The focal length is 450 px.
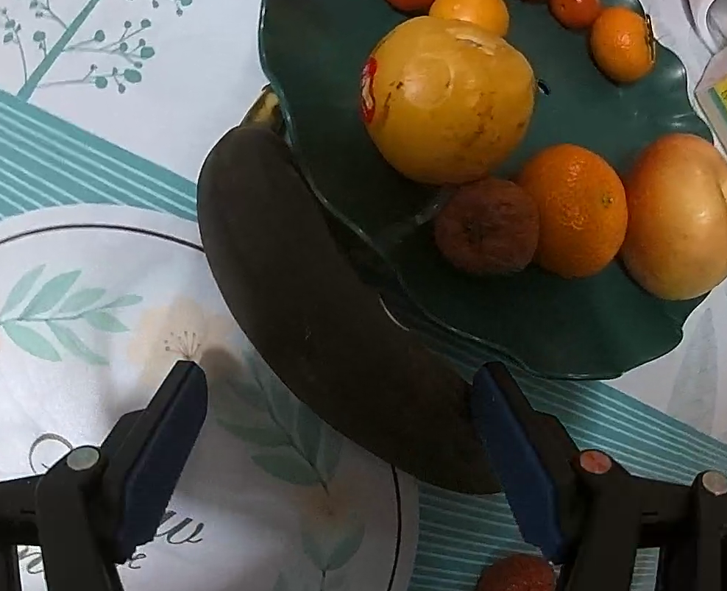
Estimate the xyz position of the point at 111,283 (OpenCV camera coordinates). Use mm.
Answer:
(-75, -2, 120)

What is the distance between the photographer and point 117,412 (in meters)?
0.116

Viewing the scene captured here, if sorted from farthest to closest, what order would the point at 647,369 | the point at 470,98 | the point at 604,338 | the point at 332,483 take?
the point at 647,369
the point at 604,338
the point at 332,483
the point at 470,98

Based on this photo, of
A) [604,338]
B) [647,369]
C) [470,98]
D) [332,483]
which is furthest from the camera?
[647,369]

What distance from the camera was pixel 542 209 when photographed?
13.6 cm

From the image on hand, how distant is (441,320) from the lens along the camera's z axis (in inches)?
4.95

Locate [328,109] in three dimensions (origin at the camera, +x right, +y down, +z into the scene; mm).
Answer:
(-10, -55, 125)

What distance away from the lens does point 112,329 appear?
4.67 inches

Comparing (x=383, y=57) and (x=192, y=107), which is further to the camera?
(x=192, y=107)

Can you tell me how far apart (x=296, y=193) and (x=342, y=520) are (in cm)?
10.2

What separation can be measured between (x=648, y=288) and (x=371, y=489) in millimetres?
132

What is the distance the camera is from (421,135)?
4.46 inches

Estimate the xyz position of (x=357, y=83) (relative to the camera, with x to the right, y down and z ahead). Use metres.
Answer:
(-0.001, -0.069, 0.136)

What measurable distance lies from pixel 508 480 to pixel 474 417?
0.028 m

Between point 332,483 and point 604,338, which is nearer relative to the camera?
point 332,483

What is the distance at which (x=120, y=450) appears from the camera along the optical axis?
3.01 inches

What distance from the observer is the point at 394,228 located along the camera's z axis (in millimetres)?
130

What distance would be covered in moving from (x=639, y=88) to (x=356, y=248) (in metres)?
0.203

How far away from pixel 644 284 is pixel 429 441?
0.115m

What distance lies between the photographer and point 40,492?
6.0 cm

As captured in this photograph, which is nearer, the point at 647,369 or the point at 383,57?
the point at 383,57

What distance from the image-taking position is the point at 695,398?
0.198 m

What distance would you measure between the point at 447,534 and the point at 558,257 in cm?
10.3
